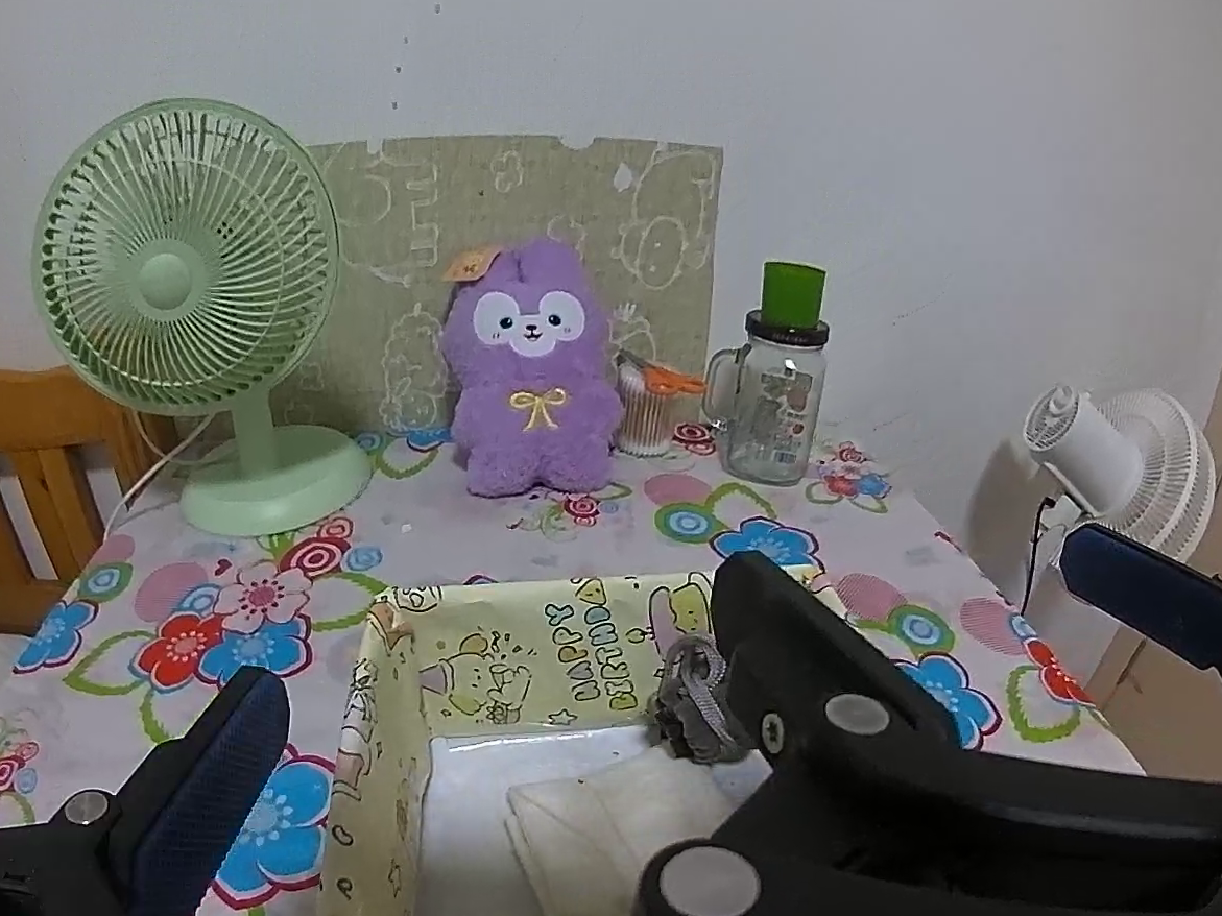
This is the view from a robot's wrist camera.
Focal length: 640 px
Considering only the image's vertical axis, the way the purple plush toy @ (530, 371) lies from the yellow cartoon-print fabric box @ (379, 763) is up.
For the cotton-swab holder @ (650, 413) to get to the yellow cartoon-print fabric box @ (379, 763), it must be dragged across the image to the left.
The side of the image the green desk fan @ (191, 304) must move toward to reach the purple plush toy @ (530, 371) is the right.
